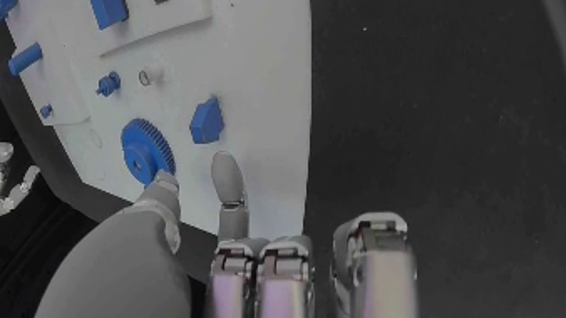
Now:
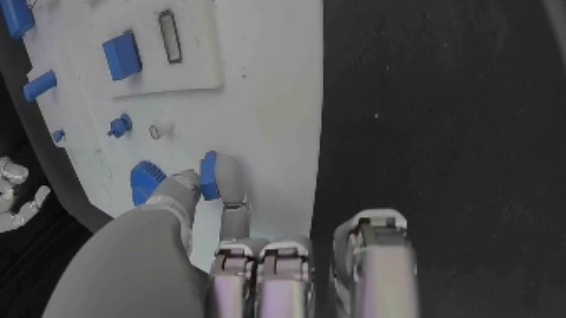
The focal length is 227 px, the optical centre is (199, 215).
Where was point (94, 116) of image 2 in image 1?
[81, 83]
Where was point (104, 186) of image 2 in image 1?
[95, 158]
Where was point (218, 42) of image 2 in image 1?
out of view
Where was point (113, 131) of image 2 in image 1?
[101, 89]
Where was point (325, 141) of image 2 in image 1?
[317, 60]
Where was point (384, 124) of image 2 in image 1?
[373, 36]
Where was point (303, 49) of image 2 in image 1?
out of view
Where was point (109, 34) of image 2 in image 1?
out of view
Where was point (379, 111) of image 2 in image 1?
[367, 23]
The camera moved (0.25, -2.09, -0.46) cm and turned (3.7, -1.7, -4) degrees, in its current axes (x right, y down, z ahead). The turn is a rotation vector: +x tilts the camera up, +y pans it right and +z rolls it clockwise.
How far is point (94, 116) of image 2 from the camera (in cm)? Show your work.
Same point in image 1: (81, 83)
Lens distortion: too large to triangulate
Estimated depth ≈ 21.4 cm
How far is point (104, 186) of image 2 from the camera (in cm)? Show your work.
Same point in image 1: (95, 158)
Lens distortion: too large to triangulate
Estimated depth ≈ 29.5 cm
